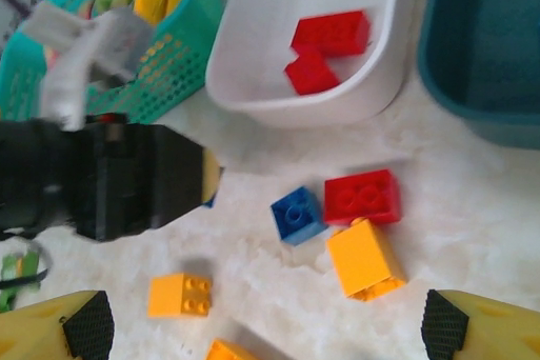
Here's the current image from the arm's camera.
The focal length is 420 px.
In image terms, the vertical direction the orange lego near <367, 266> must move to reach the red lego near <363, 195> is up.
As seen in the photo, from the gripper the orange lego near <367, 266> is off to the right.
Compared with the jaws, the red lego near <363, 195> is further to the right in the image.
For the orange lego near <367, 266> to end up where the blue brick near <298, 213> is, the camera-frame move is 0.04 meters left, 0.02 meters up and 0.06 meters forward.
